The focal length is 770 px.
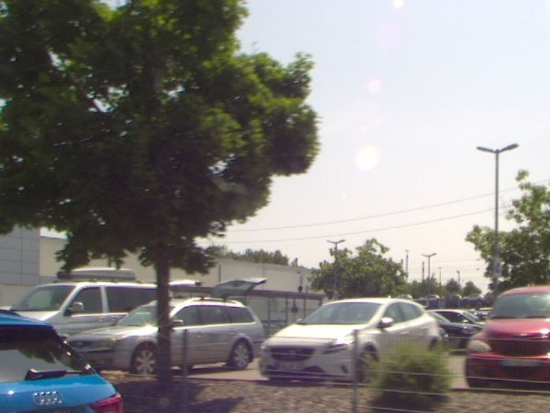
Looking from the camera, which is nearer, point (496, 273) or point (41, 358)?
point (41, 358)

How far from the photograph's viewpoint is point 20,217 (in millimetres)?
11758

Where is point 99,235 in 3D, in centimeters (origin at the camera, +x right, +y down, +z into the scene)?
(-268, 45, 1198)

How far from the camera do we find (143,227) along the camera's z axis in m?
11.1

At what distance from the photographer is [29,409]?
3456 mm

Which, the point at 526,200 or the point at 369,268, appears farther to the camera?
the point at 369,268

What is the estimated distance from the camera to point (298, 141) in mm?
11221

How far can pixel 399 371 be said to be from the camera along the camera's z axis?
9.13 metres

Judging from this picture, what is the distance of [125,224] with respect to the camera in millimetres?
10754

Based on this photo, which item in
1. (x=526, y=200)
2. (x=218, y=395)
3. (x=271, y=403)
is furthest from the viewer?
(x=526, y=200)

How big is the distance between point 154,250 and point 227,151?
265 cm

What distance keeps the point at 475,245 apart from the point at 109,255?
2204 centimetres

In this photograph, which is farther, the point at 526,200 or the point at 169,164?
the point at 526,200

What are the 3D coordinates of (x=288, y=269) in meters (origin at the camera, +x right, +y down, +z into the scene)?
(1.37, 6.07, 76.73)

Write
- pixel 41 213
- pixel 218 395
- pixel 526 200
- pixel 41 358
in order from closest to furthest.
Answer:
pixel 41 358 < pixel 218 395 < pixel 41 213 < pixel 526 200

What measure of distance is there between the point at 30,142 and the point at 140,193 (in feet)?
5.34

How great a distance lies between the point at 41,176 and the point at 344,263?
134ft

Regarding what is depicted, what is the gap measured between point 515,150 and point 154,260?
16.0m

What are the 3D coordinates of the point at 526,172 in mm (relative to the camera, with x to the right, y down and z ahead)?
(10179, -1320, 31233)

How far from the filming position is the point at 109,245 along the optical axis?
11304 millimetres

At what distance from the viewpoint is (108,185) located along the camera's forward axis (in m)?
11.1

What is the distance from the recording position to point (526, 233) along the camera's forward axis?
30770 millimetres

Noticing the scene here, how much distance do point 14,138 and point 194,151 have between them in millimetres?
2659
